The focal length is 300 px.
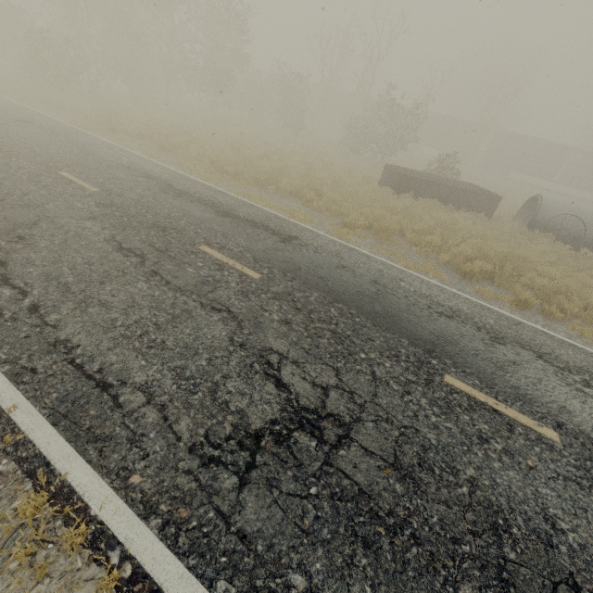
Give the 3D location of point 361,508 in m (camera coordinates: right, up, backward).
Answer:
(0.60, -1.96, -2.74)

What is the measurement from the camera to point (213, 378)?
3.55 metres

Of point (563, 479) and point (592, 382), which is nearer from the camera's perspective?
point (563, 479)

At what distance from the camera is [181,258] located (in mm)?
5508

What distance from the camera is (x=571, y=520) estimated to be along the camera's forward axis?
9.96 ft

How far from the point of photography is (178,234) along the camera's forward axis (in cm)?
625

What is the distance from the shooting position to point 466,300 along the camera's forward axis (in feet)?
22.8

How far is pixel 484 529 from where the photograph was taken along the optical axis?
9.18 ft

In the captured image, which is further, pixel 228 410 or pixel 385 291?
pixel 385 291

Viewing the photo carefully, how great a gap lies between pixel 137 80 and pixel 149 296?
24619 mm

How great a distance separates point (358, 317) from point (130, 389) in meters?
3.56

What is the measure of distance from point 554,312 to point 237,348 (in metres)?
8.15

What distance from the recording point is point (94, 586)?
83.0 inches

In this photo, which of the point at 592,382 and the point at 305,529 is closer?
the point at 305,529

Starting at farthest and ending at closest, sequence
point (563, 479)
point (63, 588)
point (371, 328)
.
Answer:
point (371, 328) > point (563, 479) > point (63, 588)

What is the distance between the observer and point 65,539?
2170mm

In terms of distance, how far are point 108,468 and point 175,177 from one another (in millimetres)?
9202

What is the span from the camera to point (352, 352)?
14.5 feet

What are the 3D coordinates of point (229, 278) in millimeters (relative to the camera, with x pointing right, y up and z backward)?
(-1205, 324, -5320)

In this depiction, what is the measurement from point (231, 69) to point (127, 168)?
19.1 m

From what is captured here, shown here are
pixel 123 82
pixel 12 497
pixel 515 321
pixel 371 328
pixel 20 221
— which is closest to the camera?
pixel 12 497

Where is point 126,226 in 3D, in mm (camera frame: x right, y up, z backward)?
(-3481, 1432, -6070)

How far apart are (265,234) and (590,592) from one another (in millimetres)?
7104
